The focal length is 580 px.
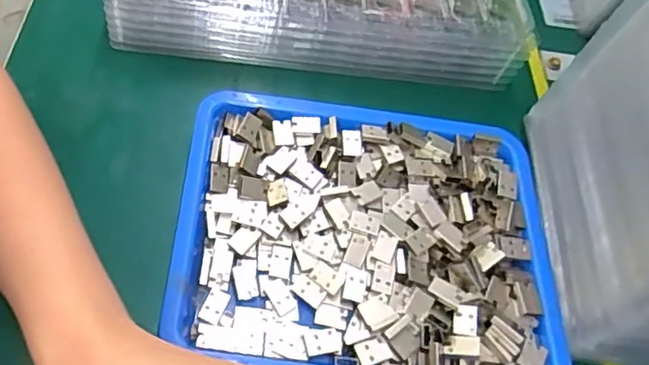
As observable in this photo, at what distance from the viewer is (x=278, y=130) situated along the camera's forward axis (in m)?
0.373

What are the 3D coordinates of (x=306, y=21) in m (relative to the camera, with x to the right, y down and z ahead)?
(-0.013, -0.110, 0.386)

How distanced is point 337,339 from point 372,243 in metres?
0.059

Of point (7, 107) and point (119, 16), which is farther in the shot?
point (119, 16)

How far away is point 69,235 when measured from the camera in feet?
0.853

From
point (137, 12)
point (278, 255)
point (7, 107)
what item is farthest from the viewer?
point (137, 12)

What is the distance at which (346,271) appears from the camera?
34.3cm

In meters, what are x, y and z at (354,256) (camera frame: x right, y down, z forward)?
(0.016, 0.042, 0.351)

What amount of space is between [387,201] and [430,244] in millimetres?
37

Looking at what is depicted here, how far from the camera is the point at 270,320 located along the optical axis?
330 mm

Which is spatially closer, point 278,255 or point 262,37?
point 278,255

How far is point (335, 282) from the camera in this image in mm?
340

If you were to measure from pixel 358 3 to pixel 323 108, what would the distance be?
3.21 inches

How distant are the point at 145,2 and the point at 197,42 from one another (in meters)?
0.046

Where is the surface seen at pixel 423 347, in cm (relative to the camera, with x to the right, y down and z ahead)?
(5.0, 8.5, 32.6)

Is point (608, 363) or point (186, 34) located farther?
point (186, 34)

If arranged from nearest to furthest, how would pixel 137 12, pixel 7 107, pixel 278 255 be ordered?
pixel 7 107, pixel 278 255, pixel 137 12

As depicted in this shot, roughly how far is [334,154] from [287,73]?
0.090 m

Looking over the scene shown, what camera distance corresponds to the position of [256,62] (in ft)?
1.366

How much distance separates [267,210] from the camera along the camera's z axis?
347mm

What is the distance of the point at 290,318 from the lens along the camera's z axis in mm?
330

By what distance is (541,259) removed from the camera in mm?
366

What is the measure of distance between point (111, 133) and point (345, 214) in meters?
0.160
